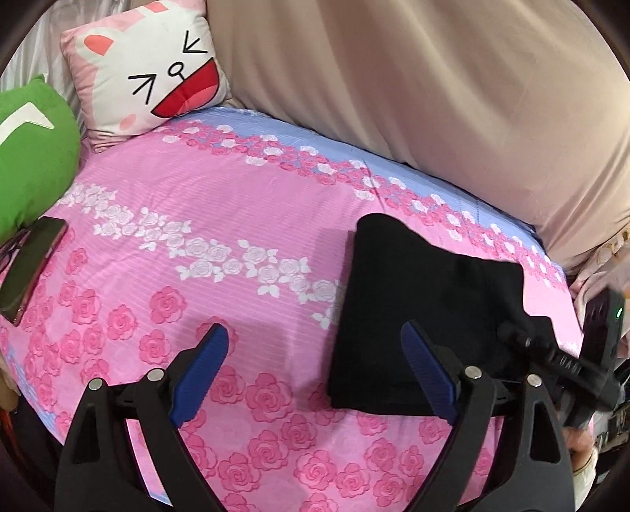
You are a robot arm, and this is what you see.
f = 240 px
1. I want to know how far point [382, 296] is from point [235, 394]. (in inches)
5.8
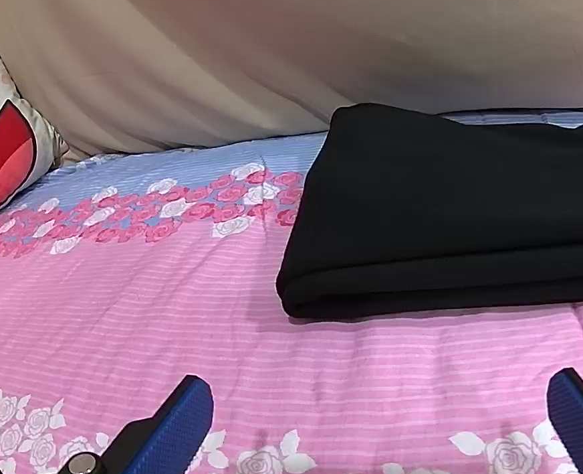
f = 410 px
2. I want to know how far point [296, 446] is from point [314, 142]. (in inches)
14.3
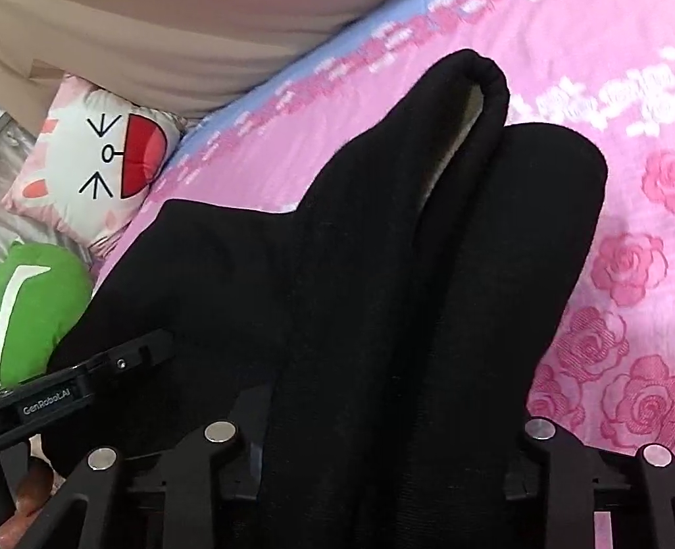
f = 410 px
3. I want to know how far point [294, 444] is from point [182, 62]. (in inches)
30.6
